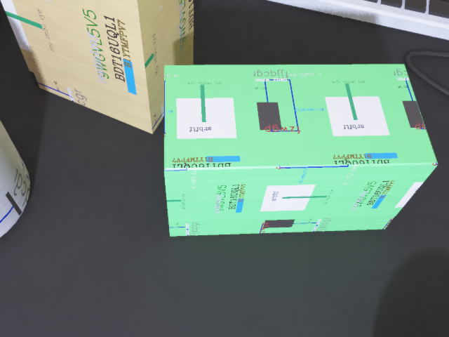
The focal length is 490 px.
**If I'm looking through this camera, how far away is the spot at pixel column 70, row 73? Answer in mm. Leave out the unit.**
309

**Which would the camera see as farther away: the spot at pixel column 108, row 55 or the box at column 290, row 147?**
spot at pixel column 108, row 55

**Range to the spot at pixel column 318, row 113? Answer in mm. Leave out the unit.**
246

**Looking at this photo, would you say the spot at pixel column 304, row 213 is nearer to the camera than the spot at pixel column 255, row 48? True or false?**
True

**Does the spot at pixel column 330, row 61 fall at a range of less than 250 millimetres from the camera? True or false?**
False

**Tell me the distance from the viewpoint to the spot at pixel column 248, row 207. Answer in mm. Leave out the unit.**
262

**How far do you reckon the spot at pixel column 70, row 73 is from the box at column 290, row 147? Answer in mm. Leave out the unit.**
157

